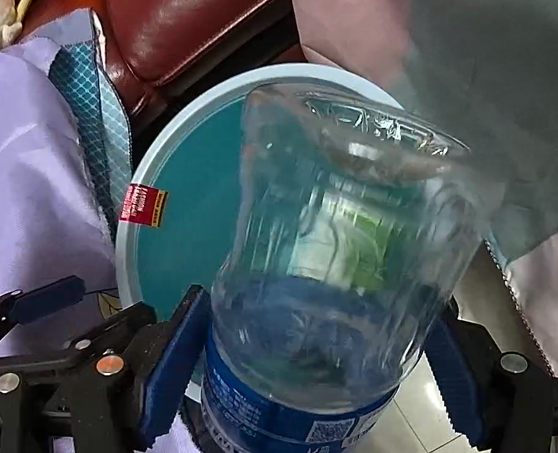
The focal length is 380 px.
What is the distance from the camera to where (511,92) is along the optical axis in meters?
0.144

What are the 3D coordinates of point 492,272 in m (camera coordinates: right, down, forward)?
(0.340, 0.080, 0.535)

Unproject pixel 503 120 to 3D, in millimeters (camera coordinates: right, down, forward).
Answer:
(117, -54, 166)

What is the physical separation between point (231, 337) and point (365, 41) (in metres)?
0.227

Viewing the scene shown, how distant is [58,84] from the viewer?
1.291ft

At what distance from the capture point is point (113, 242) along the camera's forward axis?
30.4 centimetres

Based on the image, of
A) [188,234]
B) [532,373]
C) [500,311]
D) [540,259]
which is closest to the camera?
[532,373]

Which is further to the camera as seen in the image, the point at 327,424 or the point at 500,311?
the point at 500,311

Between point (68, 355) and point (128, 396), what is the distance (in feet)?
0.075

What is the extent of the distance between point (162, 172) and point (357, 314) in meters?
0.235

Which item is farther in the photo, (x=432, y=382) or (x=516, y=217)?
(x=432, y=382)

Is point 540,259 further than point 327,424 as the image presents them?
Yes

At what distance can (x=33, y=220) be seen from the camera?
0.257 metres

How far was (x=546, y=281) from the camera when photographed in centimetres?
17.3

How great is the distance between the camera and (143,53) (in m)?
0.420

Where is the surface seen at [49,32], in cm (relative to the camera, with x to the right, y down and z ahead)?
(-34.1, -26.9, 41.9)

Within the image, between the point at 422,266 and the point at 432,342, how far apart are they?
0.022 m

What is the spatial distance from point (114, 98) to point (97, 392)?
17.05 inches

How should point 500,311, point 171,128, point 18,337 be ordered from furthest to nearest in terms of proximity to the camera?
1. point 500,311
2. point 171,128
3. point 18,337

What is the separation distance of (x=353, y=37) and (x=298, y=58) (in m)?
0.329

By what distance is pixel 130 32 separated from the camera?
16.36 inches

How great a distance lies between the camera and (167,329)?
0.298 ft

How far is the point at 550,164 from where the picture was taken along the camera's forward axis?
14.3cm
